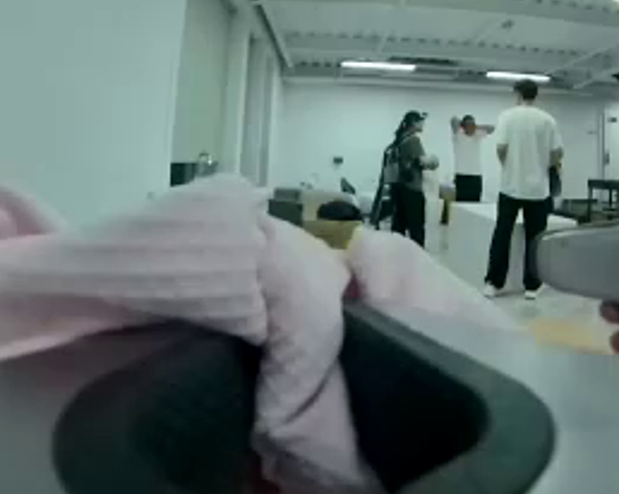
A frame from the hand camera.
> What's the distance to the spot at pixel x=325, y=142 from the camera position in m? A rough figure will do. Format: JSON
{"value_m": 4.2}
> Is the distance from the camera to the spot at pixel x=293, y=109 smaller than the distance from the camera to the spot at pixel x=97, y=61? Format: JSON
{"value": false}
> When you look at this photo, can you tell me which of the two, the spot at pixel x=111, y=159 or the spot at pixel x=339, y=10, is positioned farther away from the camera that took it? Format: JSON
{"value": "spot at pixel x=339, y=10"}
